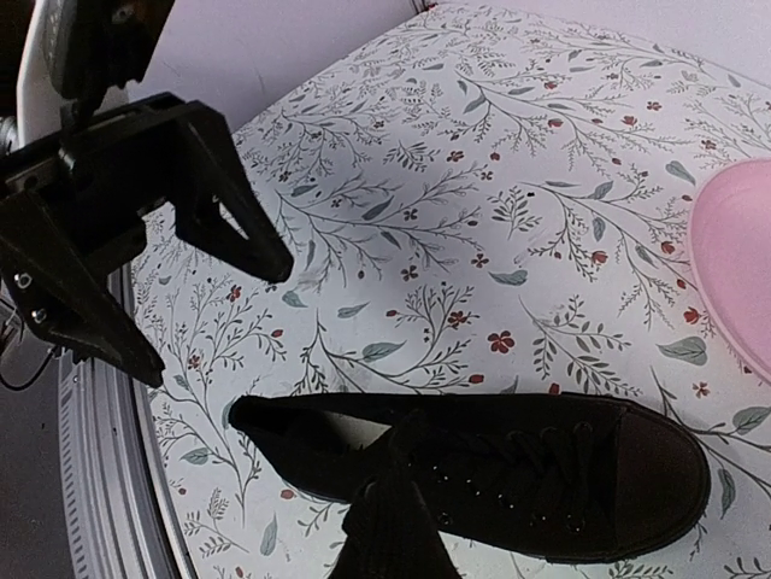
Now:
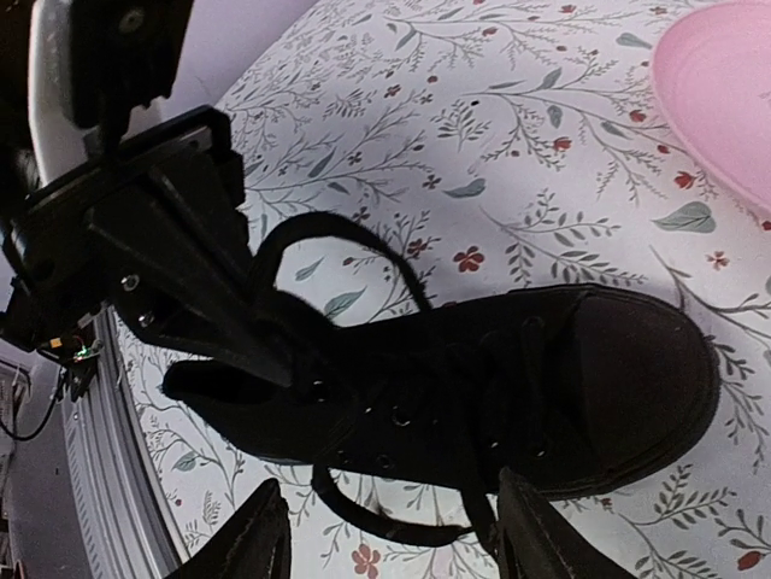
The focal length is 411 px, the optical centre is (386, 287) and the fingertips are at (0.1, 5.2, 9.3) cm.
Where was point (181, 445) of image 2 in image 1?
[194, 439]
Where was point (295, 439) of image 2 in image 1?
[338, 478]
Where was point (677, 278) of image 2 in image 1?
[665, 397]
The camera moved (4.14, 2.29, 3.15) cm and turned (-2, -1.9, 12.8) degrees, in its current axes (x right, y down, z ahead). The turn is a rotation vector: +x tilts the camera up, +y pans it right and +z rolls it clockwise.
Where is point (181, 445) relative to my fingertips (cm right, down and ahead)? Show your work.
Match in image 1: (194, 439)
Lens distortion: too large to triangulate
Estimated depth: about 27.7 cm
Right of the camera: about -16.0 cm
Down from the camera: about 12.3 cm
From the fingertips = (right, down, depth) - fingertips = (-16.0, 12.3, 27.7) - (0.1, 5.2, 9.3) = (-16.1, 7.1, 18.4) cm
Would the fingertips close on that exact spot? no
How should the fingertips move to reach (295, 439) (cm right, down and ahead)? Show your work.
Match in image 1: (338, 478)
Lens distortion: large, but it mostly cancels out here
Without the rotation = (338, 478) rotated by (2, 1.9, -12.8) degrees = (393, 465)
Shift in x = 393 - 295 = 98 px
Pixels from centre = 393 - 386 = 7 px
Depth = (focal length * move right - pixels from centre * move ahead) / shift = (411 * 4.14 - 7 * 3.15) / 98 = (1701.54 - 22.05) / 98 = 1679.49 / 98 = 17.1 cm
Right of the camera: about -4.0 cm
Down from the camera: about 6.7 cm
From the fingertips = (right, down, depth) - fingertips = (-4.0, 6.7, 17.1) - (0.1, 5.2, 9.3) = (-4.1, 1.5, 7.8) cm
Would the fingertips close on that exact spot? no
